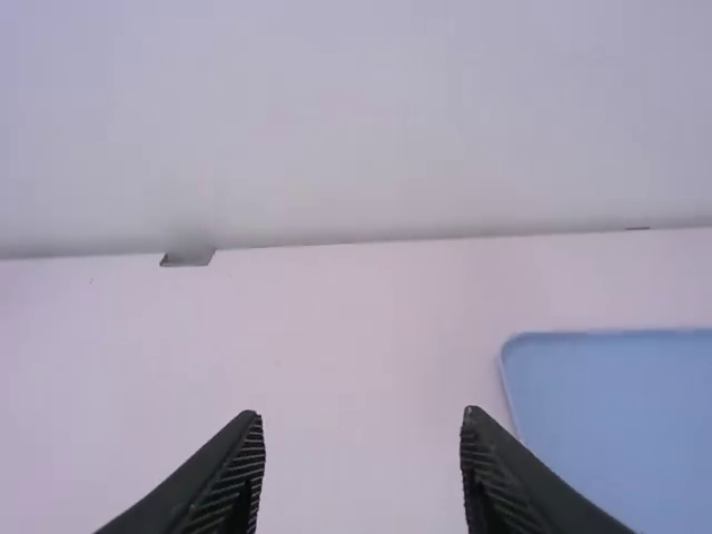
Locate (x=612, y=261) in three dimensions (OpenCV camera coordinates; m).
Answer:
(0.293, -0.012, 0.498)

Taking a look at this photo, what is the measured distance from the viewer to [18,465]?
1.148 feet

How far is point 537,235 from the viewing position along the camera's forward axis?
21.52 inches

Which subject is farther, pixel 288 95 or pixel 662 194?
pixel 662 194

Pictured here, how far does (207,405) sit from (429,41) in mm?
407

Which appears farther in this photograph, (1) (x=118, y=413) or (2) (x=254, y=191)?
(2) (x=254, y=191)

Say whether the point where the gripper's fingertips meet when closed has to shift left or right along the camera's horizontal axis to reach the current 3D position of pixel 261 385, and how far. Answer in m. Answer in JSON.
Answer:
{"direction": "left", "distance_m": 0.088}

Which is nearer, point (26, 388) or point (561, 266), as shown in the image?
point (26, 388)

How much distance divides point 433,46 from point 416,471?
39.4 centimetres

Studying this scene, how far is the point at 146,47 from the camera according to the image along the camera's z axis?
1.450ft

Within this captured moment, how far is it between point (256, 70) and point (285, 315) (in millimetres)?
258

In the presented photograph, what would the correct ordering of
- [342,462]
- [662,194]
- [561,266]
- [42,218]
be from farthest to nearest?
[42,218] → [662,194] → [561,266] → [342,462]

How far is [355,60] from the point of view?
44.5 centimetres

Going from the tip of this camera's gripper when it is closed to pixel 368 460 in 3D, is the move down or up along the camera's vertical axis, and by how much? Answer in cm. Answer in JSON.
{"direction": "down", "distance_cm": 11.1}

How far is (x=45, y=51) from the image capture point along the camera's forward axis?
447 mm

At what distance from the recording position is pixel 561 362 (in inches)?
15.26

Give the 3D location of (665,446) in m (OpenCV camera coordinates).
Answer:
(0.231, 0.131, 0.323)

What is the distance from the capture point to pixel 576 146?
19.51 inches

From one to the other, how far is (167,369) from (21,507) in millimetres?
142

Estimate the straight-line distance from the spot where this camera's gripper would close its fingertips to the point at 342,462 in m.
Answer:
0.267

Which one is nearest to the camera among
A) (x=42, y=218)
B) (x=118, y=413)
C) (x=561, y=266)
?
(x=118, y=413)

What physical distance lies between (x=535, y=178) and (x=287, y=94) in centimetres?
30.4

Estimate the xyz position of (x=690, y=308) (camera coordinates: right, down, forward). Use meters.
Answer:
(0.336, 0.037, 0.435)

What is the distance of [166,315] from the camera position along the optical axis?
0.476 meters

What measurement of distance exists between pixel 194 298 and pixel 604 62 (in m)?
0.504

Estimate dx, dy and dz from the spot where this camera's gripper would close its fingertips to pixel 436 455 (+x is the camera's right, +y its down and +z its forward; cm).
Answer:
(6.1, 10.7, 24.2)

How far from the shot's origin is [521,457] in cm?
6.8
